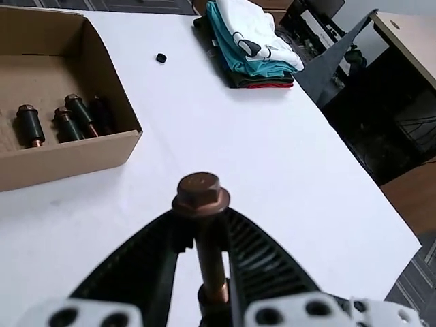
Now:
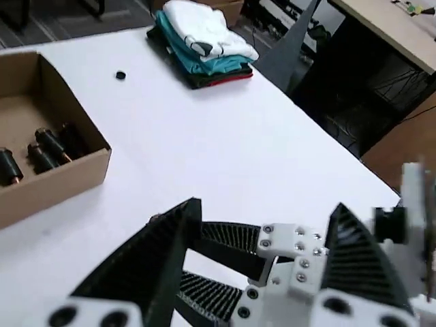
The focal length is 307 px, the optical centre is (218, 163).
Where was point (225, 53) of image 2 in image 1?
[271, 57]
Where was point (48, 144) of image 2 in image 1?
[77, 112]
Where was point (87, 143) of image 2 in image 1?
[116, 119]
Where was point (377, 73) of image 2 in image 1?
[407, 110]
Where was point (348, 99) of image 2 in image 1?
[372, 130]
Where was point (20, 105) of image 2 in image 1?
[55, 67]
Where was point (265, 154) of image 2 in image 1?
[291, 169]
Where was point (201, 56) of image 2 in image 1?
[247, 56]
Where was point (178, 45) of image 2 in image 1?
[224, 39]
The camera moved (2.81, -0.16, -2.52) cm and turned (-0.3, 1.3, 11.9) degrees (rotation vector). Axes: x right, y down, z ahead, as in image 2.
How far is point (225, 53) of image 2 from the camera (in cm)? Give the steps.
Same point in image 1: (271, 57)
Lens distortion: small
Without the rotation = (271, 57) rotated by (0.3, -1.3, -11.9) degrees = (241, 48)
Shift in x = 241 − 225 = 16 px
Pixels from centre = 241 − 218 = 23 px
Depth = (focal length × move right − pixels from centre × move ahead) ÷ shift = (307 × 2.81 − 23 × (-2.52)) ÷ 16 = (862.67 − (-57.96)) ÷ 16 = 920.63 ÷ 16 = 57.5 cm
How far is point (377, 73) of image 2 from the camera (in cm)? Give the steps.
Same point in image 1: (407, 110)
Lens distortion: small
Without the rotation = (407, 110) rotated by (0.3, -1.3, -11.9) degrees = (383, 72)
Shift in x = 383 − 377 = 6 px, too small to triangulate
Estimated depth ≈ 210.0 cm
